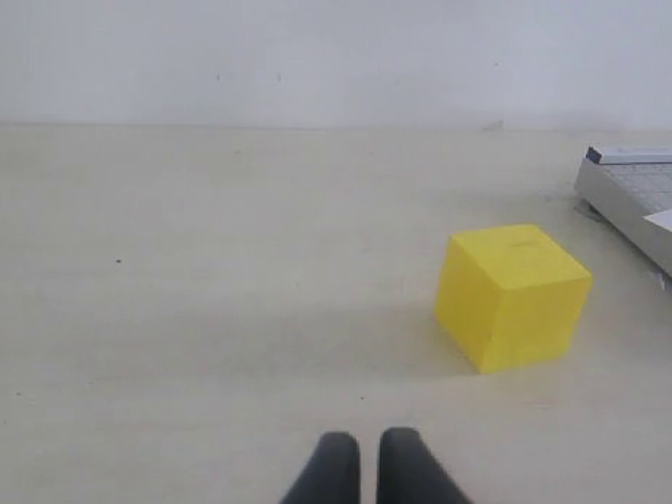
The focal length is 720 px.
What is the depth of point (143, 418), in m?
0.340
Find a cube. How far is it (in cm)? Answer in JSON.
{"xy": [512, 297], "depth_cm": 37.4}
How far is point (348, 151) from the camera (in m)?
0.626
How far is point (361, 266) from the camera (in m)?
0.476
